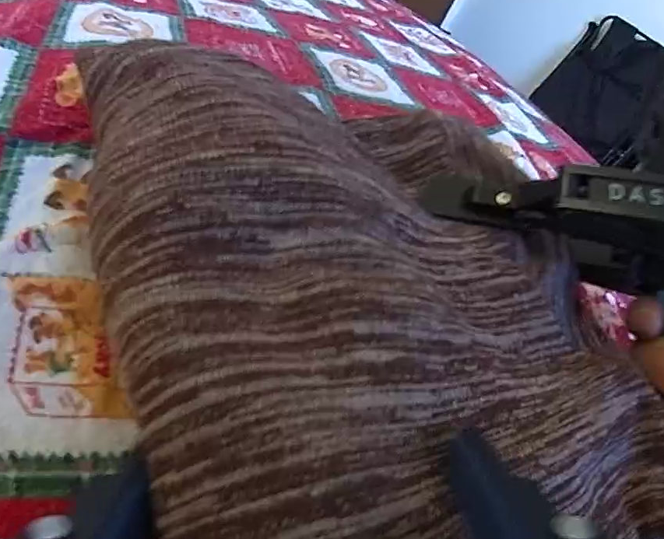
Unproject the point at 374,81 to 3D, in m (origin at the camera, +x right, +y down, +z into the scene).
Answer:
(0.035, -0.156, 0.370)

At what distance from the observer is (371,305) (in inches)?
4.69

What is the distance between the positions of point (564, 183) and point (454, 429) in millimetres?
102

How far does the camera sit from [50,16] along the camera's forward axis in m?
0.245

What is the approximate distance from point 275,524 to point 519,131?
1.488 feet

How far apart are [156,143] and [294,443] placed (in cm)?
8.9

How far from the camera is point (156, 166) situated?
0.389 ft

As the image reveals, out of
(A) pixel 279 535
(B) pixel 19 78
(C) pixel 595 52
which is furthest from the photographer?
(C) pixel 595 52

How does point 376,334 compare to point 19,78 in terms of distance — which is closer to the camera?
point 376,334

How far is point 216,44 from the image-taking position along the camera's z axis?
302mm

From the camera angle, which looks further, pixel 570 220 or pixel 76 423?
pixel 570 220

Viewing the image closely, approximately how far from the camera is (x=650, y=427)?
0.147m

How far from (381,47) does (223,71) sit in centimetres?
36.1

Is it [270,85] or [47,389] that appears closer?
[47,389]

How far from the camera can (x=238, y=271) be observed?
110 millimetres

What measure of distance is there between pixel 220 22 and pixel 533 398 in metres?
0.352

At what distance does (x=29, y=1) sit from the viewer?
25.3 cm

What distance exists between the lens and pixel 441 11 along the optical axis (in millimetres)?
2294

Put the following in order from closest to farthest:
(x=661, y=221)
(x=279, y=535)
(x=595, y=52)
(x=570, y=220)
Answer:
(x=279, y=535), (x=661, y=221), (x=570, y=220), (x=595, y=52)

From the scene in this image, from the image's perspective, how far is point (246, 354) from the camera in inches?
3.83

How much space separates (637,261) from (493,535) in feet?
0.507

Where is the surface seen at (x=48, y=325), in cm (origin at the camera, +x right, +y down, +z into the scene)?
(-8.1, 1.5, 11.9)

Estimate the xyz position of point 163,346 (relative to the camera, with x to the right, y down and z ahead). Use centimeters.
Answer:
(-3.5, 1.6, 9.5)
